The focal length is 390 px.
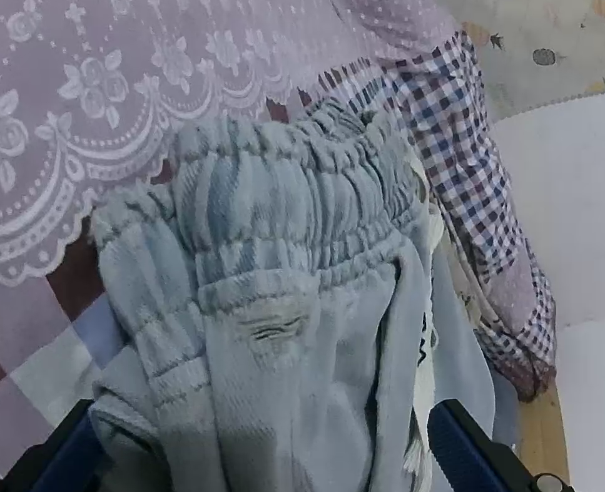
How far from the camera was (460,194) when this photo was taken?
91.6cm

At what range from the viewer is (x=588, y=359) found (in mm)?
1355

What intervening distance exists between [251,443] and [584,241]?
1.77 m

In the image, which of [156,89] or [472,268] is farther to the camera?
[472,268]

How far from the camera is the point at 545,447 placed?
3.583 feet

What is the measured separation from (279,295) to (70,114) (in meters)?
0.08

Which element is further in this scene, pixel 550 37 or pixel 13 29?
pixel 550 37

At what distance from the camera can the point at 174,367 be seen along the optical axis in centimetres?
9.0

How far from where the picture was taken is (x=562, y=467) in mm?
989

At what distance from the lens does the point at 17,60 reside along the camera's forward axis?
0.08 metres

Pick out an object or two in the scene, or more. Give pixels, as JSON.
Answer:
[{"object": "thick waistband", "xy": [273, 197]}]

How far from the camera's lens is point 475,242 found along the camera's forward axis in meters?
0.94

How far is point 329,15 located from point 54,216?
590mm

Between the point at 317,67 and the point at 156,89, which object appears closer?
the point at 156,89

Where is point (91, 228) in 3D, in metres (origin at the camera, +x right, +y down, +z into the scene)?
(-0.059, -0.006, 0.097)

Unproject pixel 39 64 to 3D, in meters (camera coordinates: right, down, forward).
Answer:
(-0.074, -0.056, 0.084)

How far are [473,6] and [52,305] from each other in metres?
1.45

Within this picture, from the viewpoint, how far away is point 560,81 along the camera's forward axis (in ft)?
3.55
